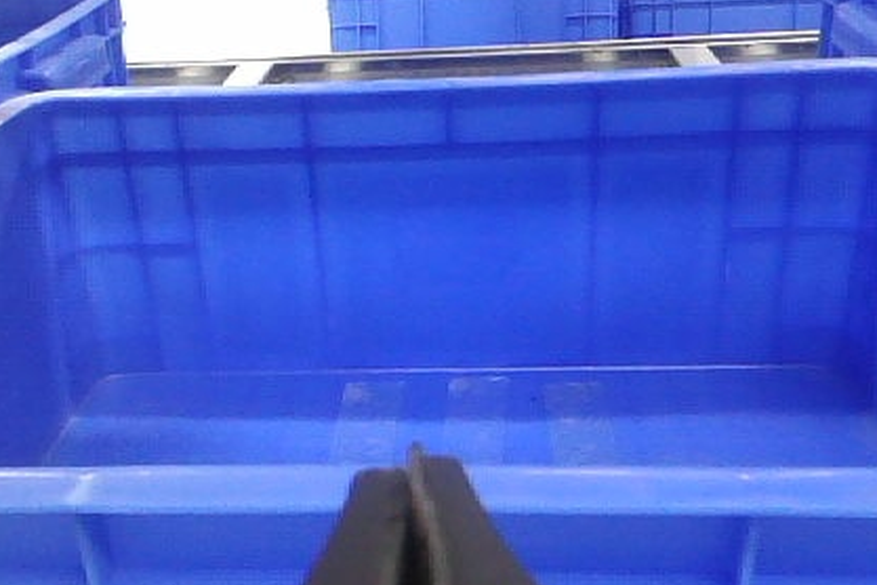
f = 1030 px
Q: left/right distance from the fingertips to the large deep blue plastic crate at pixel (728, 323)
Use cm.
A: 16.7 centimetres right
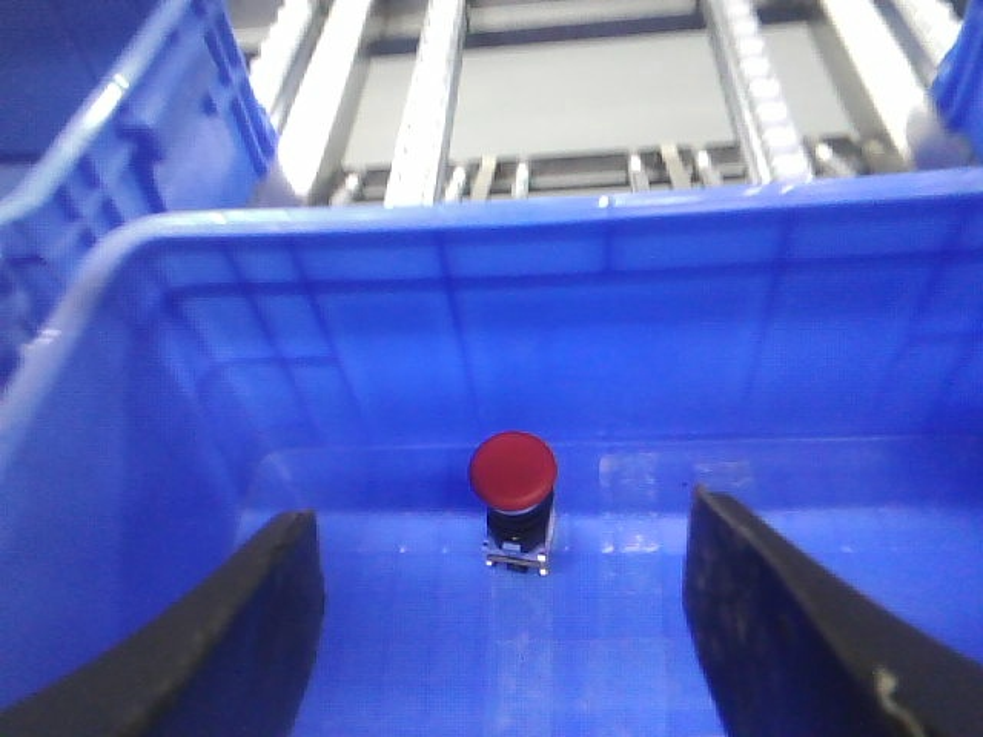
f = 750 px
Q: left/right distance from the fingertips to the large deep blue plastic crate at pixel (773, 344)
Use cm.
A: 12.7 centimetres right
